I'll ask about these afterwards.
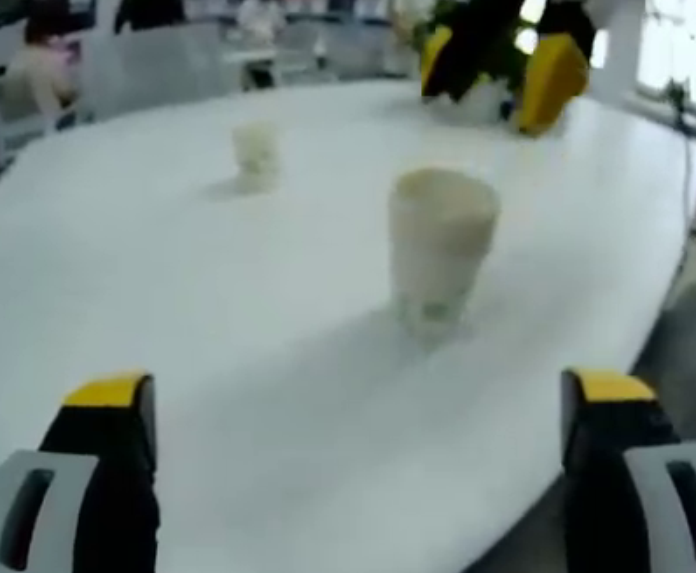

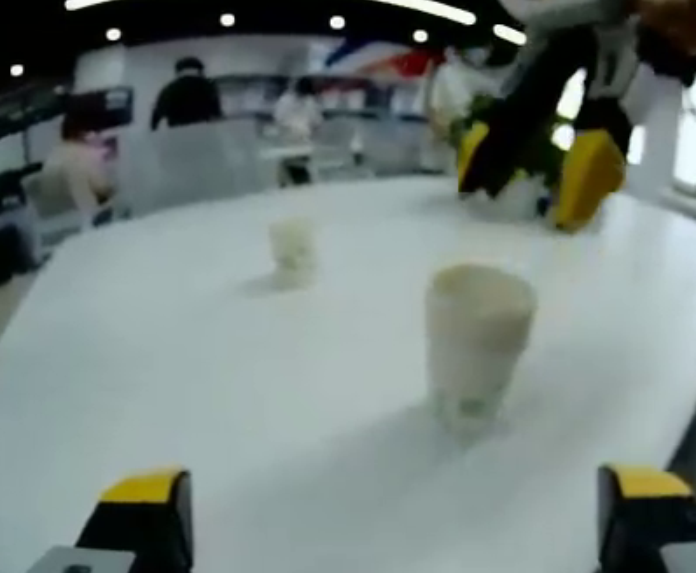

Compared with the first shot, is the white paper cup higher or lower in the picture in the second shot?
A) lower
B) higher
A
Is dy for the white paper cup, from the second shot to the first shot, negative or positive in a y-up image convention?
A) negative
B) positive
B
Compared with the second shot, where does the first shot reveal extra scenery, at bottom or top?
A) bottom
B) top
A
